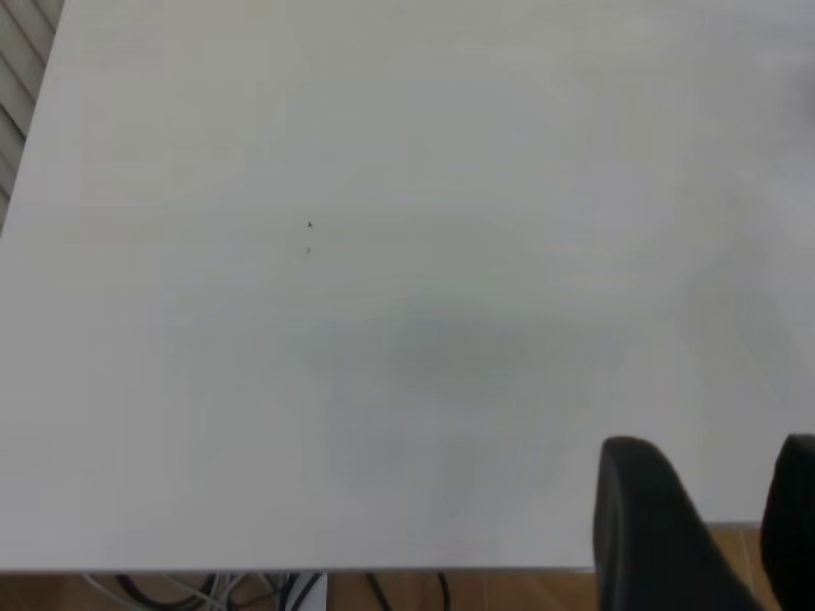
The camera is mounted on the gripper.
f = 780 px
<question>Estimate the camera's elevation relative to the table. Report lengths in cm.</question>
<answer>46.7 cm.</answer>
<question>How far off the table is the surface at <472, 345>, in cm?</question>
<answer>0.0 cm.</answer>
